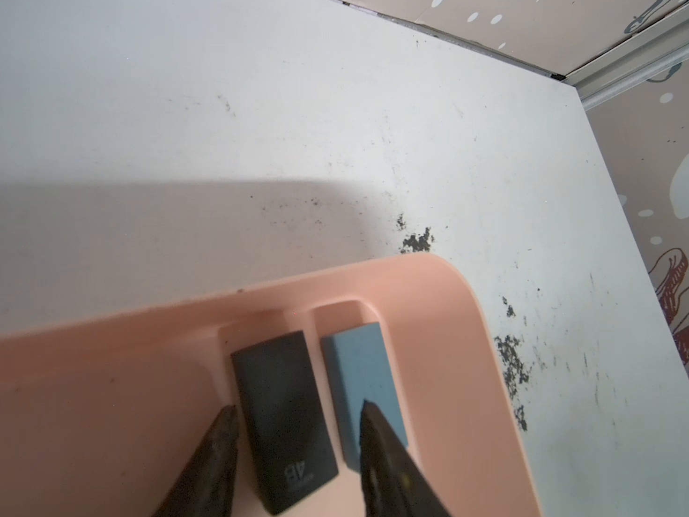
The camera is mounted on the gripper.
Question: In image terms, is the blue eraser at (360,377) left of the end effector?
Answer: no

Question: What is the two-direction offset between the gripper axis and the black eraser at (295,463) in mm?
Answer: left: 1 and down: 16

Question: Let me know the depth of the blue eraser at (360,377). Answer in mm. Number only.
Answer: 118

